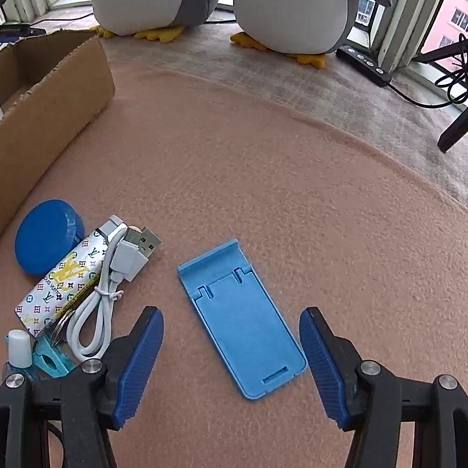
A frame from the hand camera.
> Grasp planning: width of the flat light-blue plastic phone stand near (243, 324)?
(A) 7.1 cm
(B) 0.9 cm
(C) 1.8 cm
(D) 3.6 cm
(D) 3.6 cm
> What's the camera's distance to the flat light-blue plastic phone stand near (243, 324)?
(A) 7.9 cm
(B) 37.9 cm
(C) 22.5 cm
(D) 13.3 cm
(D) 13.3 cm
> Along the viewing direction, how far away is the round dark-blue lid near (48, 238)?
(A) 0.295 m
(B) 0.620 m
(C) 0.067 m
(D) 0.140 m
(D) 0.140 m
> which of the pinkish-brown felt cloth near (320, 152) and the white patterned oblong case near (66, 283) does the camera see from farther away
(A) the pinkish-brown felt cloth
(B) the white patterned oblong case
(A) the pinkish-brown felt cloth
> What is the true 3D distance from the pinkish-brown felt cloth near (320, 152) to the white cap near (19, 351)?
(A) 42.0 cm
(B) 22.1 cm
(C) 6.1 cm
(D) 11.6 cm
(B) 22.1 cm
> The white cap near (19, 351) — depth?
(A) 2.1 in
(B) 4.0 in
(B) 4.0 in
